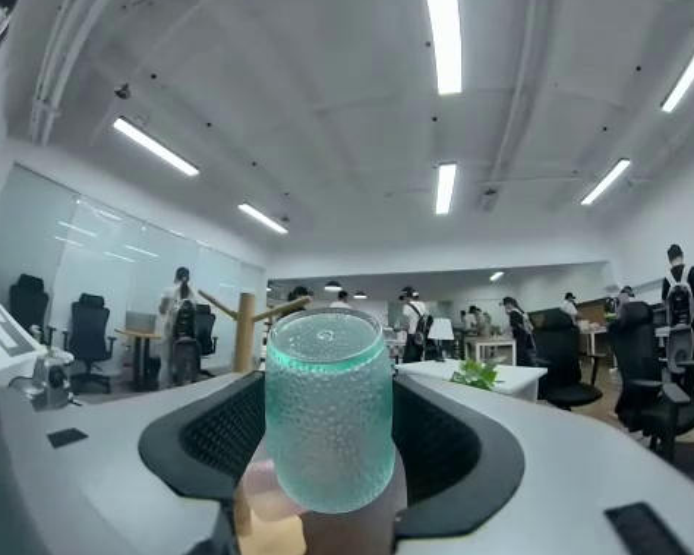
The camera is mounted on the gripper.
What's the camera's distance to the green cup seen at x=328, y=401? Roughly 0.08 metres
Roughly how far is the green cup seen at x=328, y=401 from the tree seen at x=245, y=327 in the actual scene? Roughly 0.19 metres
Depth check: which is nearer the camera, the spot at pixel x=188, y=201 or the tree seen at x=245, y=327? The tree seen at x=245, y=327
Say the depth of the spot at pixel x=500, y=229. Roughly 4.04 metres
Work out how far the spot at pixel x=401, y=144 is from the camera's viewpoint. Roughly 2.98 metres
Could you estimate how far the spot at pixel x=299, y=267 is from the camera? Roughly 5.33 metres
I want the one farther from the camera, the spot at pixel x=502, y=179 or the spot at pixel x=377, y=274. The spot at pixel x=377, y=274
How far away from the viewer does the spot at pixel x=155, y=239 sit? Roughly 2.84 metres
